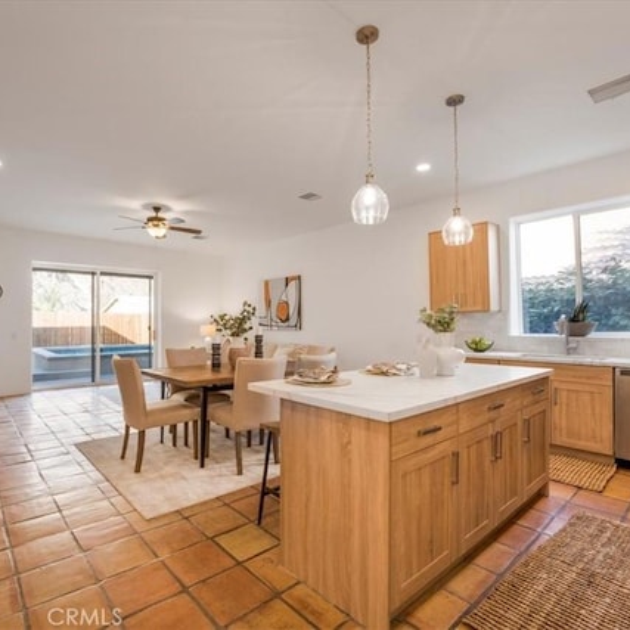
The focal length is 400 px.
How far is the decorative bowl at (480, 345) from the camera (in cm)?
444.1
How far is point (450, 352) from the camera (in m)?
2.43
